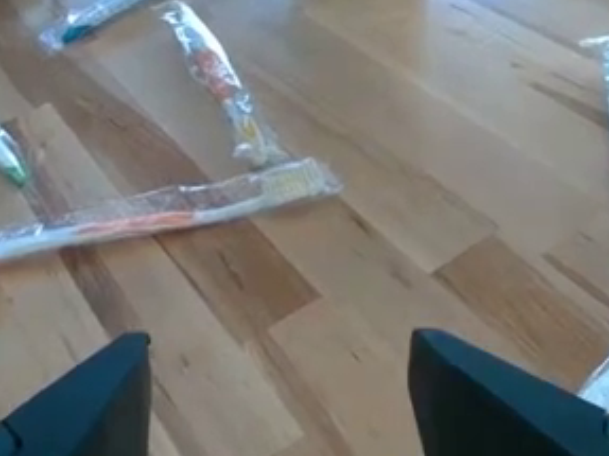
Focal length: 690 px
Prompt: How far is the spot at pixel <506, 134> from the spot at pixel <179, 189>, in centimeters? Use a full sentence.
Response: Between the spot at pixel <506, 134> and the spot at pixel <179, 189>, the distance is 17.2cm.

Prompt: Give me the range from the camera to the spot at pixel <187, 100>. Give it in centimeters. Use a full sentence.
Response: In this image, the depth of the spot at pixel <187, 100> is roughly 41.2cm.

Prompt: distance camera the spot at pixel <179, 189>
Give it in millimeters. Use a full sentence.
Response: Seen from the camera, the spot at pixel <179, 189> lies at a depth of 350mm.

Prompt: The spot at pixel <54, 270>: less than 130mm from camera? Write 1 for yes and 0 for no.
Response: 0

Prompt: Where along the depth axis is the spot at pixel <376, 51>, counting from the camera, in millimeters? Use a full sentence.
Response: The spot at pixel <376, 51> sits 433mm from the camera.

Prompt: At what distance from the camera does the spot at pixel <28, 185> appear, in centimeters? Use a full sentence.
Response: The spot at pixel <28, 185> sits 36.7cm from the camera.

